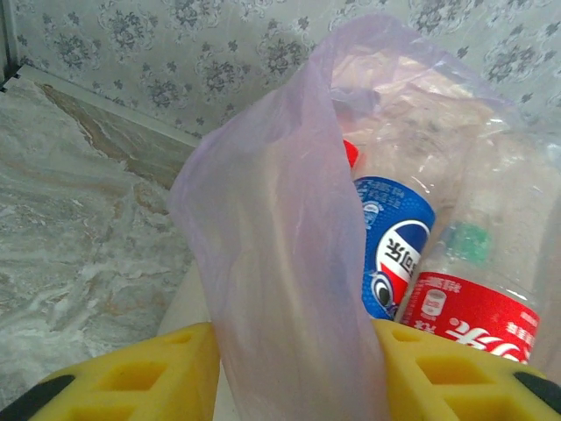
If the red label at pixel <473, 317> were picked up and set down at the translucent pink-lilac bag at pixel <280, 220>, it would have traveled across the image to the left.
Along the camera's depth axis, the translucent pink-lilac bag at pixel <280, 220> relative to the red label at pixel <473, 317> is closer.
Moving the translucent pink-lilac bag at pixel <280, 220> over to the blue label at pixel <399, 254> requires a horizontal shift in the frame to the right.
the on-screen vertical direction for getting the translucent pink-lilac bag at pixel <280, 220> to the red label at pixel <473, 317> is down
